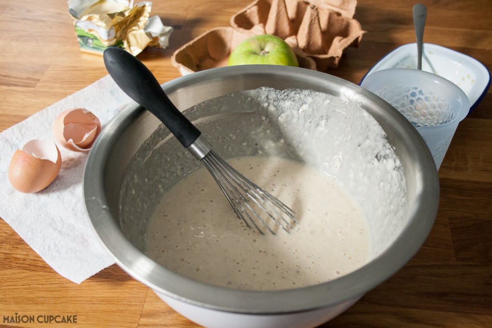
How far does the brown eggshell @ column 34, row 166 lie from the point of view of this shot in inches?
Answer:
22.7
How far off is the brown egg carton @ column 217, row 52 from whoever took this picture in inches?
Answer:
28.9
How much distance lies between the brown eggshell @ column 34, row 166 and the whisk @ column 197, row 144, point to point in inches?
Answer:
6.3
Quick one: is the brown eggshell @ column 34, row 166 under 3 inches wide? (Y/N)
Answer:
Y
Check which of the whisk and the green apple is farther from the camera.
Answer:
green apple
